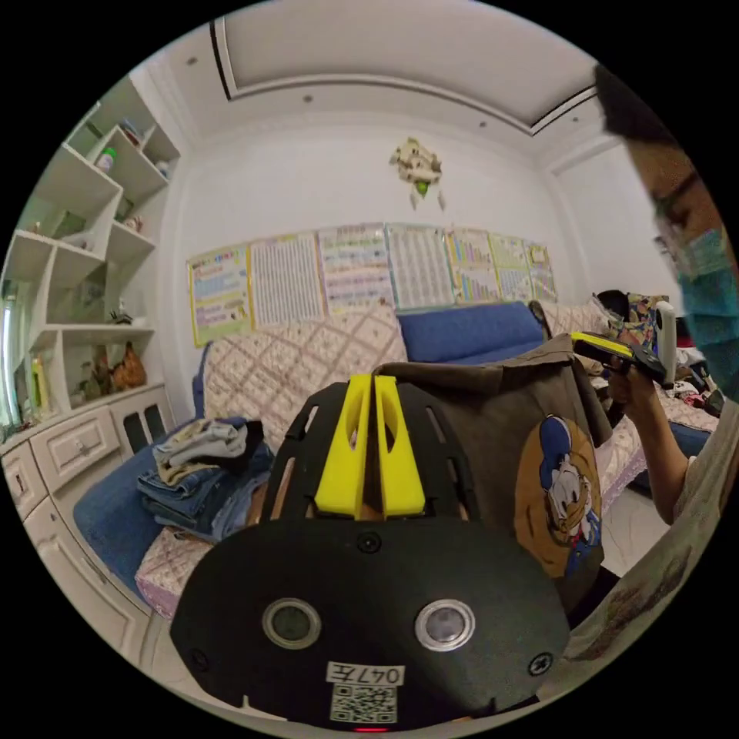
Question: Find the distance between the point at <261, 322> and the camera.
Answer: about 2.1 m

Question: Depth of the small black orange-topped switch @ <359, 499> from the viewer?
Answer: No small black orange-topped switch in view, so I can't say.

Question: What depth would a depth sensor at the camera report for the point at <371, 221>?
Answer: about 2.2 m

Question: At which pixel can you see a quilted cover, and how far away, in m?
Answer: <299, 362>, 1.6 m

